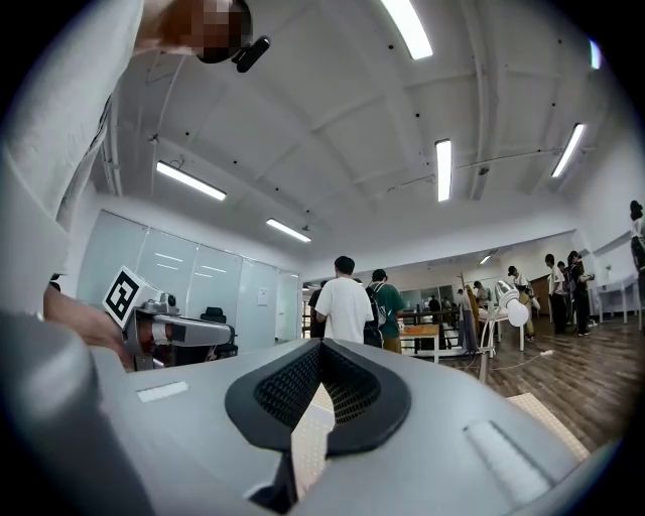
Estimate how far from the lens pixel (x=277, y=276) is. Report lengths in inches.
162.6 in

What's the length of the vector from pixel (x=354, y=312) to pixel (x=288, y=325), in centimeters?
363.5 cm

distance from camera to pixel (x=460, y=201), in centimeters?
269.3 cm

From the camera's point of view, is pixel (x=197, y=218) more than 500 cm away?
no

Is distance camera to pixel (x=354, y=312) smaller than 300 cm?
yes

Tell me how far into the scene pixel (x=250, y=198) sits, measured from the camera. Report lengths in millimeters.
3203 mm

